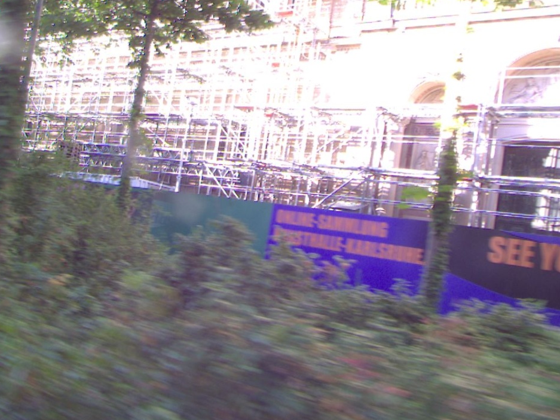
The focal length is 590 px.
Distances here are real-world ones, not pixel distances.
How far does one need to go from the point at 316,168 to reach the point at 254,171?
7.79 feet

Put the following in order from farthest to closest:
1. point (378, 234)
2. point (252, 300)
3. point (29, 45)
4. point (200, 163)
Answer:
point (200, 163) → point (378, 234) → point (252, 300) → point (29, 45)

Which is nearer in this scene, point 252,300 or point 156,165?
point 252,300

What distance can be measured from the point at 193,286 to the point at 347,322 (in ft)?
7.34

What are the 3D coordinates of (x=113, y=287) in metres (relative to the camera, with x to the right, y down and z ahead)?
(-1.75, 0.78, 6.11)

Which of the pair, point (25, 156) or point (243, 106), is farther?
point (243, 106)

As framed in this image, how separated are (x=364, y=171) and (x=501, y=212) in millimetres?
4389

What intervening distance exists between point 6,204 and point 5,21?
112 cm

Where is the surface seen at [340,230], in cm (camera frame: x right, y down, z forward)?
(100, 32, 981)

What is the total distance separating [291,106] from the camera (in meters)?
21.2

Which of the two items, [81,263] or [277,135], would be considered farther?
[277,135]

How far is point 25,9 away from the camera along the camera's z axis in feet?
12.5

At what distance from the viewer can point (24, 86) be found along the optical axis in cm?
385

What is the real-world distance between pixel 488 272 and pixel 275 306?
4225mm

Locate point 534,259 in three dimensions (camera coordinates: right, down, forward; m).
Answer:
(3.44, 0.65, 8.14)

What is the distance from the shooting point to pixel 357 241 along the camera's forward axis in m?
9.63

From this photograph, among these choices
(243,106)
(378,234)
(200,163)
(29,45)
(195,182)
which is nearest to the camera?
(29,45)

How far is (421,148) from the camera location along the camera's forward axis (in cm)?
2154

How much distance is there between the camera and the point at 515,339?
5.98 m

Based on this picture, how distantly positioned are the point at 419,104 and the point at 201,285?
1769 cm

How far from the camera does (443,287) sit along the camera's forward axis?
772 centimetres

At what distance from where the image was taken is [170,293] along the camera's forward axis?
5331 millimetres

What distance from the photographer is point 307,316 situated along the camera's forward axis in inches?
272
